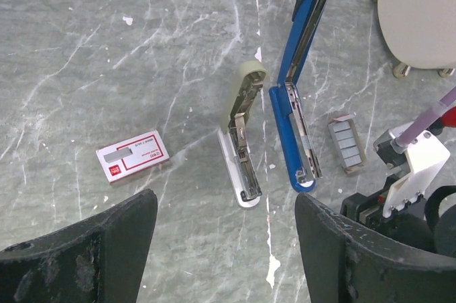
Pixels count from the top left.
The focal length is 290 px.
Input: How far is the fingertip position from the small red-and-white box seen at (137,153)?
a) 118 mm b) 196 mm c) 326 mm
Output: b
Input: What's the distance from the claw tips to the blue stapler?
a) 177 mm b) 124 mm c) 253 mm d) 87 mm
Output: c
